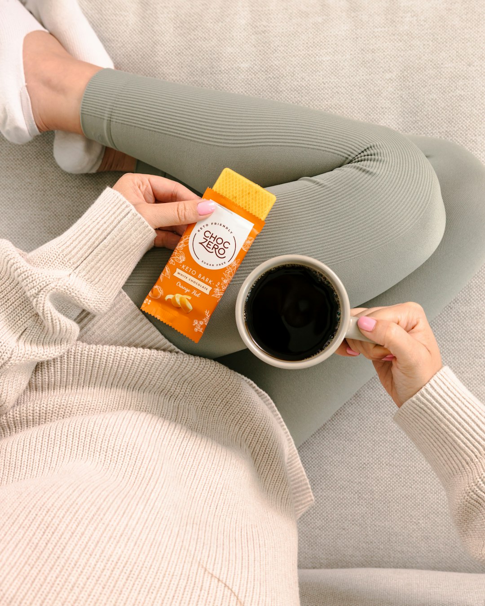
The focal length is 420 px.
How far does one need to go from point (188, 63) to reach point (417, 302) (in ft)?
2.35

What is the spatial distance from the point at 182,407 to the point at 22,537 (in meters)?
0.27

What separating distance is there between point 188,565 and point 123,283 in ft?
1.24

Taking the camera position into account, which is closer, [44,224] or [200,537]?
[200,537]

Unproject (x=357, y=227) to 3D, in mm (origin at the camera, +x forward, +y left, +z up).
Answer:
(640, -174, 114)

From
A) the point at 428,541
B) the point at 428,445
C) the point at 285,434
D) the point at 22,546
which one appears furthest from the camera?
the point at 428,541

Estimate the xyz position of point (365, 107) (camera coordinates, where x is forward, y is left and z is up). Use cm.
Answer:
(95, -28, 44)

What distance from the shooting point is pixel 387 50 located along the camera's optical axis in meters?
0.95

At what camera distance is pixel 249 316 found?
548mm

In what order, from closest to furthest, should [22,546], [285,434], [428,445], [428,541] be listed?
[22,546] < [428,445] < [285,434] < [428,541]

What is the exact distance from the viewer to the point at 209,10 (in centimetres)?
95

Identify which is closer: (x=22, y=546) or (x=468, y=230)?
(x=22, y=546)

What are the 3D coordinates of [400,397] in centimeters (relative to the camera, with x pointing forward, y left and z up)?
(58, -22, -13)

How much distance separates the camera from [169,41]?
950 millimetres

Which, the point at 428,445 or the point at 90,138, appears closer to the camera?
the point at 428,445

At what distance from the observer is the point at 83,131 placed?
792mm

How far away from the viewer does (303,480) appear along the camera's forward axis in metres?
0.71

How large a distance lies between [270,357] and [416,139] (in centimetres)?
61

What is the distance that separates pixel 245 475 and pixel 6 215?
75cm

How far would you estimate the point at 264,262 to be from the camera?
1.65ft

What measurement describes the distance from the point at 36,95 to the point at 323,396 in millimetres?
785

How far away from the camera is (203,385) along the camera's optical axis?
66cm

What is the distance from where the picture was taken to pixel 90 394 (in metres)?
0.61
